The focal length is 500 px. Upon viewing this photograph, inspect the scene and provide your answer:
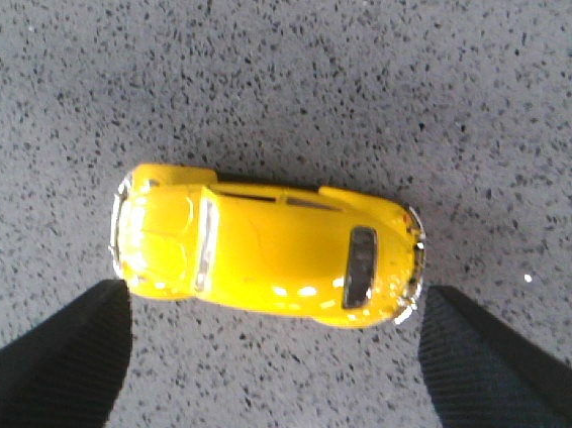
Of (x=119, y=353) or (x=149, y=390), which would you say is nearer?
(x=119, y=353)

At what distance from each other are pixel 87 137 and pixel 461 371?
0.526 feet

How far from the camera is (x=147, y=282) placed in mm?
173

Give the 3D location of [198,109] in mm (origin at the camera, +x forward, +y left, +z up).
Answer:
(192, 34, 41)

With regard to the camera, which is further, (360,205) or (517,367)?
(360,205)

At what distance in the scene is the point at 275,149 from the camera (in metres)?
0.191

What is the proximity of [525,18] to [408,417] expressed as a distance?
15.3 centimetres

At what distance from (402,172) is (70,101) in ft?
0.435

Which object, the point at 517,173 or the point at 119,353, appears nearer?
the point at 119,353

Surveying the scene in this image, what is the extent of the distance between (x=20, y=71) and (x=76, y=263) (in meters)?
0.080

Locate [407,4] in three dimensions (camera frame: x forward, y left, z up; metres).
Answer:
(0.183, -0.045, 0.077)

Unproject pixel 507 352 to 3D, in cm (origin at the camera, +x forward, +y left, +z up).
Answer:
(8.6, -3.7, -2.3)

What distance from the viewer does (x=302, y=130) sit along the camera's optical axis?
19.0 centimetres

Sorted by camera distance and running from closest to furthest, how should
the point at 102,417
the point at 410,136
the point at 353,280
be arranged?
the point at 102,417, the point at 353,280, the point at 410,136

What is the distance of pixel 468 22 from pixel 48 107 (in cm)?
16.4

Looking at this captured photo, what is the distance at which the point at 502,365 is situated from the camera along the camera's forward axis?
83mm

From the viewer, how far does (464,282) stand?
0.617ft

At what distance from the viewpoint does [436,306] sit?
4.33 inches

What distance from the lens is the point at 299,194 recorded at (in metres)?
0.172

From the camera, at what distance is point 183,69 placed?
191 millimetres

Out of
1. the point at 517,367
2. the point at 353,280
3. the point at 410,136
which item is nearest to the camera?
the point at 517,367

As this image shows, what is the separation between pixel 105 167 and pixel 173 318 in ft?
0.215

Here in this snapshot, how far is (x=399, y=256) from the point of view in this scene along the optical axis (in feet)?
0.559
